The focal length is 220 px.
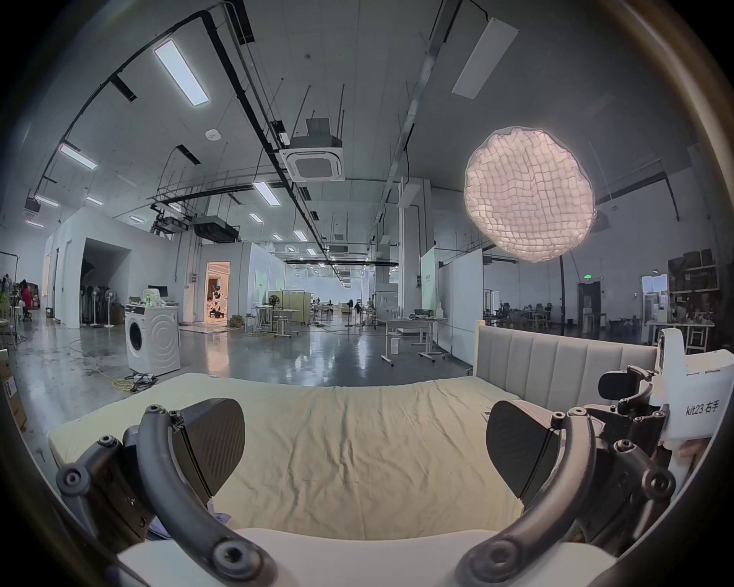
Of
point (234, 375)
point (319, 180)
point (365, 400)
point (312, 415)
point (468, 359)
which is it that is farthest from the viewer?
point (319, 180)

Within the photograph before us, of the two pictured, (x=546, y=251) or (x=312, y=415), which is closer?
(x=312, y=415)

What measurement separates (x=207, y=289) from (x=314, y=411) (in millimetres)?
7808

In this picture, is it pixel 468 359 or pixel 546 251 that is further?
pixel 468 359

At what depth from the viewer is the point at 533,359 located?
0.82 m

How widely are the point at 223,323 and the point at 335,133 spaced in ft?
22.40

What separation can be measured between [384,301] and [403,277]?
161.1 centimetres

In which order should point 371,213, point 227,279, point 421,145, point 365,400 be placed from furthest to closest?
point 371,213
point 227,279
point 421,145
point 365,400

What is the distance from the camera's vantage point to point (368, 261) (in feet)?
26.35

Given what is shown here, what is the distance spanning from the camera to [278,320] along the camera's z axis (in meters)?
5.72

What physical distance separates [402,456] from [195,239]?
8.78m

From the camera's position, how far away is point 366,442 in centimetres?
66.3

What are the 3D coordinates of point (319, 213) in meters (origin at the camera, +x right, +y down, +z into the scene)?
(-1.960, -3.298, 8.376)

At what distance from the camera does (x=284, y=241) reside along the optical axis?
788.3 centimetres

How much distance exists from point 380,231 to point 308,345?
5290 mm

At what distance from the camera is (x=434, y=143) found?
4670 mm

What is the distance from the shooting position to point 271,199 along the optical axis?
4594mm

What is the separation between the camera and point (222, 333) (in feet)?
17.08

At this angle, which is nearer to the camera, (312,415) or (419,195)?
(312,415)

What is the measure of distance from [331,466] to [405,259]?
6.38m

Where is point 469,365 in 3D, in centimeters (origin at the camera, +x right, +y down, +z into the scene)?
(163.0, 112.9, 311.7)

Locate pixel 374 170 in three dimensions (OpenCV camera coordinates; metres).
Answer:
(0.209, -3.905, 6.133)

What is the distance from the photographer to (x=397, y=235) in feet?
25.24
